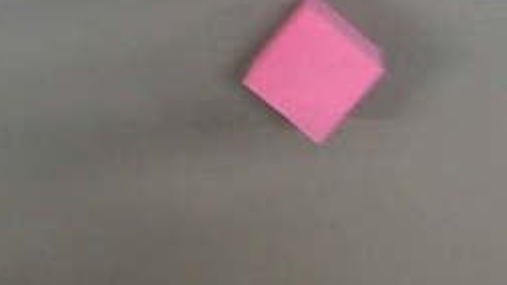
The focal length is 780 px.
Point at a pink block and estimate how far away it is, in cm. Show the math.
Position in the image: (316, 69)
Edges: (280, 113), (351, 26)
Apparent size = √((351 - 280)² + (113 - 26)²) = 112 px
Actual size ≈ 6.7 cm
Distance = focal length × actual size / apparent size = 780 × 6.7 / 112 = 46.7 cm
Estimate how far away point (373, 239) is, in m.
0.544
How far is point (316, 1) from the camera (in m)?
0.489
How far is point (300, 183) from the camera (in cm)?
53.7
